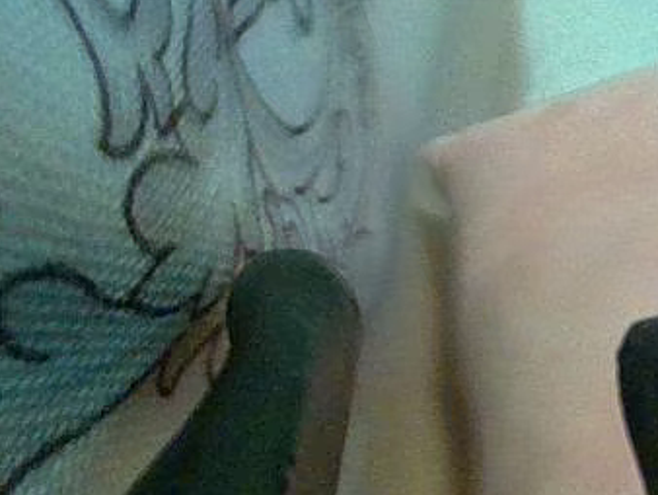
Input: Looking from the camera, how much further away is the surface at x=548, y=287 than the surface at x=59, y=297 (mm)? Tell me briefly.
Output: By about 131mm.
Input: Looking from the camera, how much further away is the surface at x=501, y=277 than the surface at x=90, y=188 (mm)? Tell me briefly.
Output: By about 152mm.
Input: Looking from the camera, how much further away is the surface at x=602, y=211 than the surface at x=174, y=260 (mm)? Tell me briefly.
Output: By about 126mm.
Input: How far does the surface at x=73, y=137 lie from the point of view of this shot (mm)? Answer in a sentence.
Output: That's 81mm.
